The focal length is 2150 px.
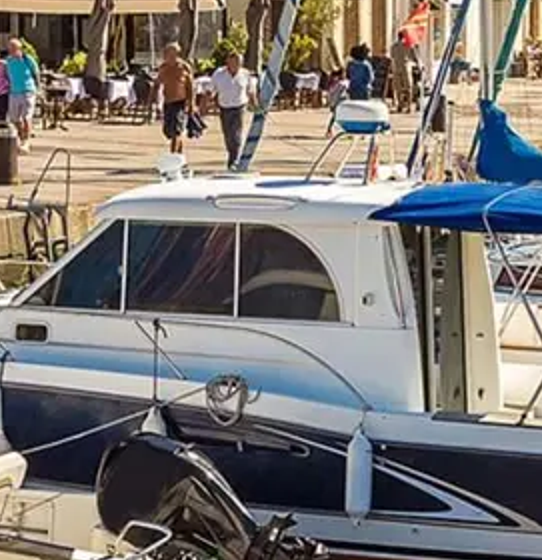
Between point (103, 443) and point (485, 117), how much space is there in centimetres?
483

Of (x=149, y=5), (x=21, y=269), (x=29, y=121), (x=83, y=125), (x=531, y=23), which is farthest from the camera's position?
(x=531, y=23)

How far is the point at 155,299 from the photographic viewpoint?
38.4ft

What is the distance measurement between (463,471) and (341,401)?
812mm

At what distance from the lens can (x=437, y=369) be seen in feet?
37.5

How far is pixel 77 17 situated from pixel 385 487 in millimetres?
30585

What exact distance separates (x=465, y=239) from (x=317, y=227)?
842 millimetres

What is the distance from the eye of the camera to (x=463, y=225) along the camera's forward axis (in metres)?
11.0

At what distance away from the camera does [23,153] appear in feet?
81.7

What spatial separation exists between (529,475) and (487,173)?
426 centimetres

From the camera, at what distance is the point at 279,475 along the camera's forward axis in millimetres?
11030

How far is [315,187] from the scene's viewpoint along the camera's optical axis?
1180cm

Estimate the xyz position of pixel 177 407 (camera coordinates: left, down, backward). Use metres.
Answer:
(0.49, 0.66, -11.14)

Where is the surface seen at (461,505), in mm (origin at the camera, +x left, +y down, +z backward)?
(-942, 1118, -10828)

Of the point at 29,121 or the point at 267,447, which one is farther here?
the point at 29,121

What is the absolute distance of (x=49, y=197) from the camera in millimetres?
20864

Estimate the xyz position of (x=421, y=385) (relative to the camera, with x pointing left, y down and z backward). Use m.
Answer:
(-0.77, 0.54, -11.22)

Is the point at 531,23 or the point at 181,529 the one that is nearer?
the point at 181,529

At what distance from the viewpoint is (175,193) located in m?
11.7

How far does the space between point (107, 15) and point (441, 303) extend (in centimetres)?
2063

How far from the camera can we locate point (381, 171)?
1276 cm

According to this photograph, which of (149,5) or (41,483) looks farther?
(149,5)

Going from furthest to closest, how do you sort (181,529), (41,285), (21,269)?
(21,269) → (41,285) → (181,529)
